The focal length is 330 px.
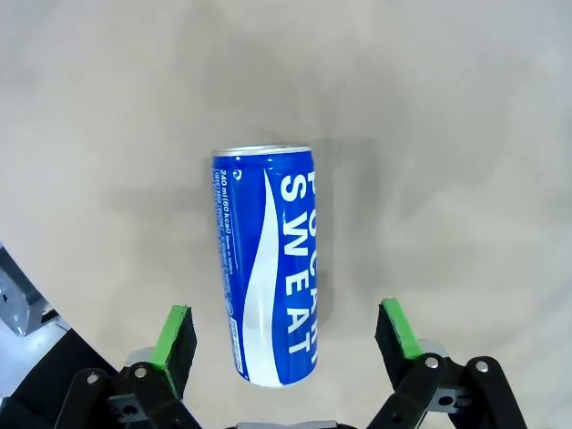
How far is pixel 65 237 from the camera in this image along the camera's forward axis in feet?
0.71

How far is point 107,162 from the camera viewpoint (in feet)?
0.65

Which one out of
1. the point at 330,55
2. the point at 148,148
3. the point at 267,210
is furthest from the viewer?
the point at 148,148

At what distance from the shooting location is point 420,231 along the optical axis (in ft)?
0.62

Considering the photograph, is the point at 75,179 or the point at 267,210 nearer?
the point at 267,210

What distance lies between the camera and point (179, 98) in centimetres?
18.4

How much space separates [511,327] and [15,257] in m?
0.42

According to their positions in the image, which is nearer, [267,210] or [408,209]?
[267,210]

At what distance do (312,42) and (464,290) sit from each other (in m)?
0.18

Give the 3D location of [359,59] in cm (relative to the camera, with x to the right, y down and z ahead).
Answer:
(4.1, -8.7, 16.8)

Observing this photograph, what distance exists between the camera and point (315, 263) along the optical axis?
0.17 m

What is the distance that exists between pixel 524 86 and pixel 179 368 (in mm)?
239

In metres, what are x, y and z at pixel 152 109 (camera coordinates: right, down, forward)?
(-0.083, -0.065, 0.187)

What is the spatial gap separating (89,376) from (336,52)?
0.622ft

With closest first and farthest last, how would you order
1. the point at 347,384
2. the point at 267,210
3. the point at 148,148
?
1. the point at 267,210
2. the point at 148,148
3. the point at 347,384

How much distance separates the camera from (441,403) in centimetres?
8.8

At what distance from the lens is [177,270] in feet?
0.69

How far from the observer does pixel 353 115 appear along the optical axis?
176mm

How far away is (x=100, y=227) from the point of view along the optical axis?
211 mm

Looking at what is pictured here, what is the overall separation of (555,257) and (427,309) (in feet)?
0.35

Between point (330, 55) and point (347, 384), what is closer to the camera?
point (330, 55)

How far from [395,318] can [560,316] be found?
0.20m

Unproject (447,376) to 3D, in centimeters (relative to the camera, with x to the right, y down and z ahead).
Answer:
(5.2, 5.2, 8.8)
